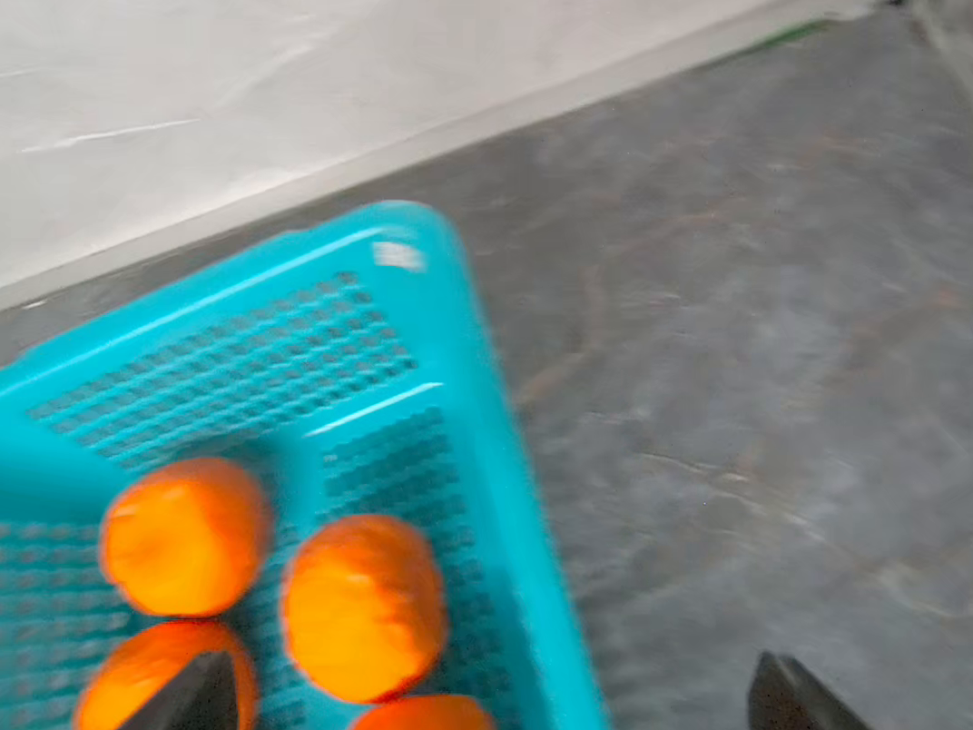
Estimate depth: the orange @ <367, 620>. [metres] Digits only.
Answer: 0.236
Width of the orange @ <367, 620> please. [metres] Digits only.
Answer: 0.063
